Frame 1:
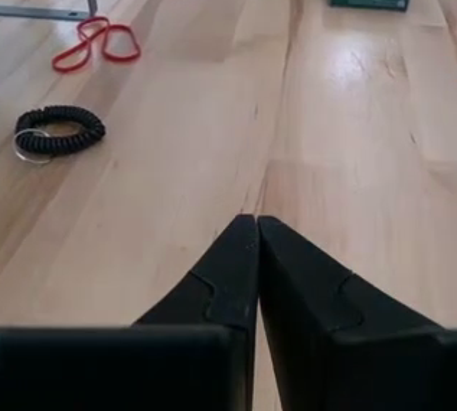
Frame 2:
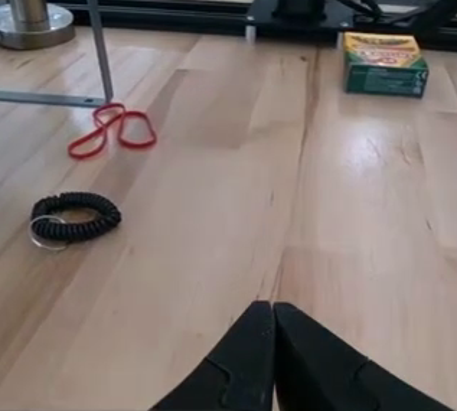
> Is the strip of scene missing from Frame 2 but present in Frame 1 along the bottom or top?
bottom
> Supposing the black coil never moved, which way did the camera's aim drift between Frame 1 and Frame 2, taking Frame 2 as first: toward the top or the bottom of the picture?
the bottom
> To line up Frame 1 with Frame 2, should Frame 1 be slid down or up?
down
